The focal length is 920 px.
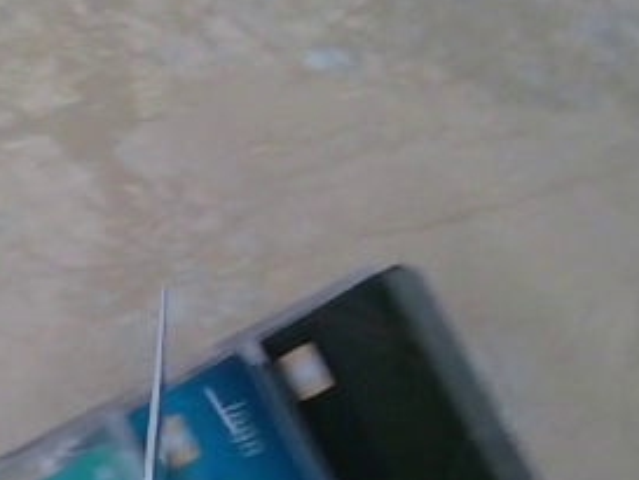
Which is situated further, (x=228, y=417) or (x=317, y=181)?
(x=317, y=181)

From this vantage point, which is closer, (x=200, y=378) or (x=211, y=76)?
(x=200, y=378)

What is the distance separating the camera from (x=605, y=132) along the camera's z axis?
333 mm

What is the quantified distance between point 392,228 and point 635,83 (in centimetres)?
11.0

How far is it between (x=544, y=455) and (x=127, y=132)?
0.16 m

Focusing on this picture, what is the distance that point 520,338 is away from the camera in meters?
0.29

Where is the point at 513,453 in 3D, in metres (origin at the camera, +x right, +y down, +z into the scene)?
(0.040, 0.045, 0.198)

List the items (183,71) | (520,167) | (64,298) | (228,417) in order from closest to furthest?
(228,417)
(64,298)
(183,71)
(520,167)

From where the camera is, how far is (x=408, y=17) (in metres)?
0.32

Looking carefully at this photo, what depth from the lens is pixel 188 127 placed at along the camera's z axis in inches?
11.00

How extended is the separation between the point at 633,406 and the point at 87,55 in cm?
19.8

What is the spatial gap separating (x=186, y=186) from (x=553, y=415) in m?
0.13

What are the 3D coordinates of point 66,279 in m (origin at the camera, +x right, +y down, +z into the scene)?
(-0.070, 0.011, 0.250)

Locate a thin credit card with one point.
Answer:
(157, 460)

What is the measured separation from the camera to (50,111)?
0.27 metres

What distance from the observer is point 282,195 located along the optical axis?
0.28m

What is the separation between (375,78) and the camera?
1.013ft

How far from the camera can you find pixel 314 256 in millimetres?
280
